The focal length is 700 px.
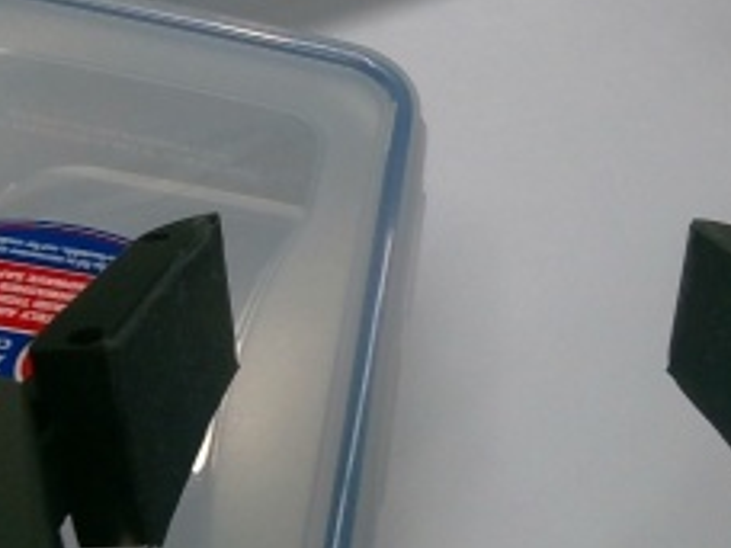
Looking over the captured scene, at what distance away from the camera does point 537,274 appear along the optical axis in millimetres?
224

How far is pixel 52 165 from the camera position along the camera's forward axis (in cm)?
22.3

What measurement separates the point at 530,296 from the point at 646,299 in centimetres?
4.0

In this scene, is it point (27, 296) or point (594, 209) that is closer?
point (27, 296)

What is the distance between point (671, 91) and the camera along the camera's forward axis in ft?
0.936

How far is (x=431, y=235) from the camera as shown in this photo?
0.747 feet

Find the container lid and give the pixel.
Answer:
(20, 139)

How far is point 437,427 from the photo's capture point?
0.623 ft

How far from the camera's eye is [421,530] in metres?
0.173

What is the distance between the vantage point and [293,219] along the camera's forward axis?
0.224 metres

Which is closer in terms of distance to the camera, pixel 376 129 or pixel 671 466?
pixel 671 466

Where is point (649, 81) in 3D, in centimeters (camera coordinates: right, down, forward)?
(12.0, -8.1, 28.7)

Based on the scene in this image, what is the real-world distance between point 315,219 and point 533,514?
0.364 ft

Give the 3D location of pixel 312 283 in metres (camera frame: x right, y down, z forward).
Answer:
(-0.016, 0.003, 0.212)

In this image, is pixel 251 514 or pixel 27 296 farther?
pixel 251 514

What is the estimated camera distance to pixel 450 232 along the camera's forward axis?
22.9 cm

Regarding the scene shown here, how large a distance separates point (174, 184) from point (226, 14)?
88 mm

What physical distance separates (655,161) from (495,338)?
0.357ft
